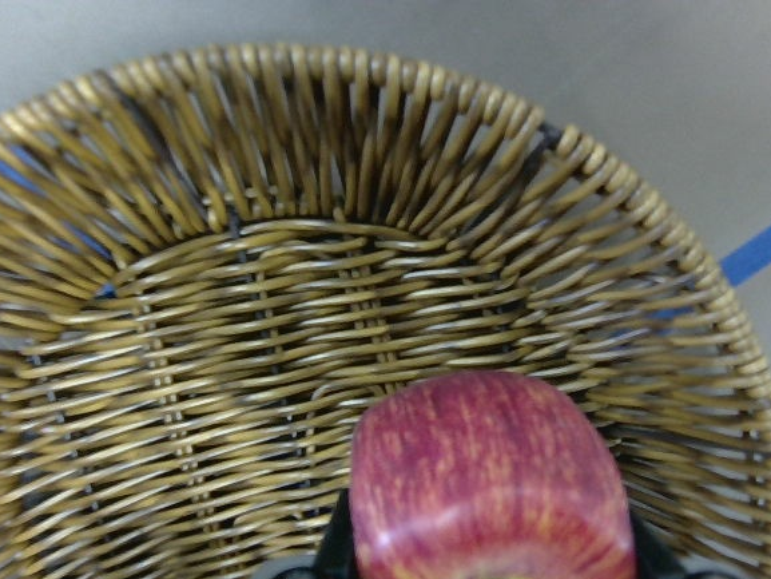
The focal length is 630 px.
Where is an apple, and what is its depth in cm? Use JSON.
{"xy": [492, 518], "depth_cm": 11.0}
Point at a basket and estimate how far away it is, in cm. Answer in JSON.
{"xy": [249, 240], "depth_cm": 17.0}
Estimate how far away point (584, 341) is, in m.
0.179
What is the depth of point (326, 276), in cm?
17.5
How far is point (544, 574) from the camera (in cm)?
11.5
